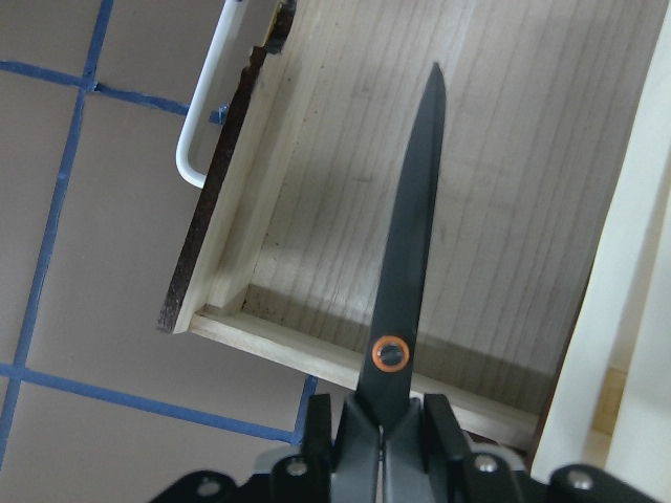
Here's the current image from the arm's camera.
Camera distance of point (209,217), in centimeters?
Depth: 22.4 cm.
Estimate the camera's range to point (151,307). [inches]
Maybe 15.8 in.
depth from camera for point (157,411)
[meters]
The camera is 0.399 m from point (157,411).
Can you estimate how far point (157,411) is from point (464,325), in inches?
Just about 10.5 in.
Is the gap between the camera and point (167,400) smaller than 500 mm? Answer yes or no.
Yes.
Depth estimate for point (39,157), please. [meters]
I'd say 0.402 m.
